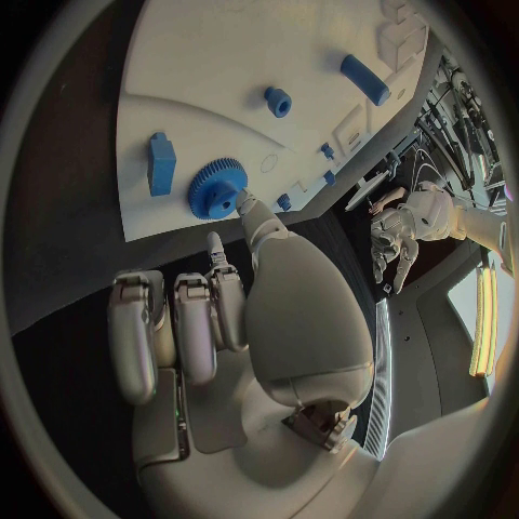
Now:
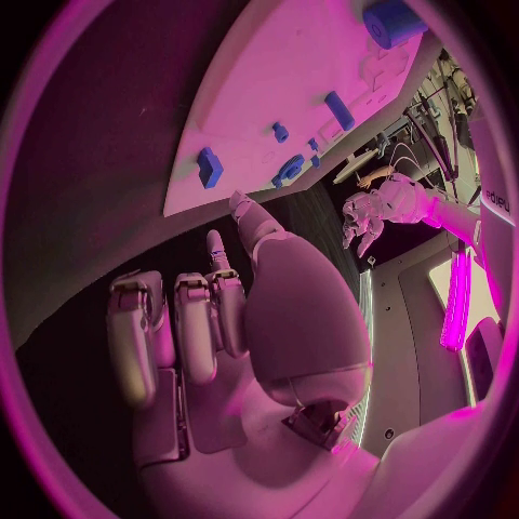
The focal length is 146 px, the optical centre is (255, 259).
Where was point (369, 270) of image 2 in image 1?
[385, 299]
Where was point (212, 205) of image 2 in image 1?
[199, 231]
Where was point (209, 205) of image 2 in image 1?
[194, 231]
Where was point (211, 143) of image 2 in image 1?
[165, 125]
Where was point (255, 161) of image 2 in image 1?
[250, 167]
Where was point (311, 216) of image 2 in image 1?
[324, 247]
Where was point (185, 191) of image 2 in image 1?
[146, 207]
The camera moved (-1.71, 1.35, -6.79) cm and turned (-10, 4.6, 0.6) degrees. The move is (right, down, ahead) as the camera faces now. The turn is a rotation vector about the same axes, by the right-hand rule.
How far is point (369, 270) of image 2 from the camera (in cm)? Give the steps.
Match in image 1: (385, 299)
Lens distortion: too large to triangulate
Depth by eye ≈ 236.3 cm
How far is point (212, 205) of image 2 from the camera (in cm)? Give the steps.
Match in image 1: (199, 231)
Lens distortion: too large to triangulate
Depth by eye ≈ 24.9 cm
